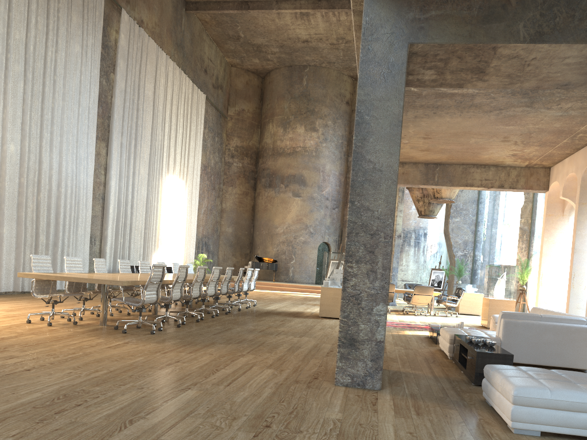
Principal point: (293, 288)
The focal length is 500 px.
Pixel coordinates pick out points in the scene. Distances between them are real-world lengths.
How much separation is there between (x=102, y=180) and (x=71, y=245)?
265 centimetres

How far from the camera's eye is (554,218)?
11.7 metres

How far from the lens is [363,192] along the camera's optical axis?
15.7 ft

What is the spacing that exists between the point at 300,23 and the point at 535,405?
2164 cm

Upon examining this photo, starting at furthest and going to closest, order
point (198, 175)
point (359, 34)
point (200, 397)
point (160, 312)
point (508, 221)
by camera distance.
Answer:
point (508, 221) → point (198, 175) → point (160, 312) → point (359, 34) → point (200, 397)

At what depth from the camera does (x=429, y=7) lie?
15.2 feet

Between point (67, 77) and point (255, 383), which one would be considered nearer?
point (255, 383)

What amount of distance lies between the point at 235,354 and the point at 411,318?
26.7 feet

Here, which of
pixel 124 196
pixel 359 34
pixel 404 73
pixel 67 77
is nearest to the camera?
pixel 404 73

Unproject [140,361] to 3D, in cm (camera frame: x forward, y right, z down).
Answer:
(531, -162, 78)

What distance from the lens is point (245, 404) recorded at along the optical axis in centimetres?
399

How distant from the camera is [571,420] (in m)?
3.63

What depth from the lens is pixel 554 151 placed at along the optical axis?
10228 mm

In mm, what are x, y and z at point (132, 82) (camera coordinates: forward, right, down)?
(16456, -5252, -6710)

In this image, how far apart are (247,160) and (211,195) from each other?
3685 mm

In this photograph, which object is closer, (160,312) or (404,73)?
(404,73)

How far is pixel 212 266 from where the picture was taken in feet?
86.3

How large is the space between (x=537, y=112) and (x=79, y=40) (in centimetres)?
1167

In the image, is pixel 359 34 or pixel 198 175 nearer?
pixel 359 34

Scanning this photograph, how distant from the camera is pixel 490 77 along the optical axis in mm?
5318

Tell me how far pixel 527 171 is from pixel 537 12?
7.96 metres

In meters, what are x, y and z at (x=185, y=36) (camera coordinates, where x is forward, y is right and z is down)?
(20.65, -4.43, -10.30)

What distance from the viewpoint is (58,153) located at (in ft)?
42.7
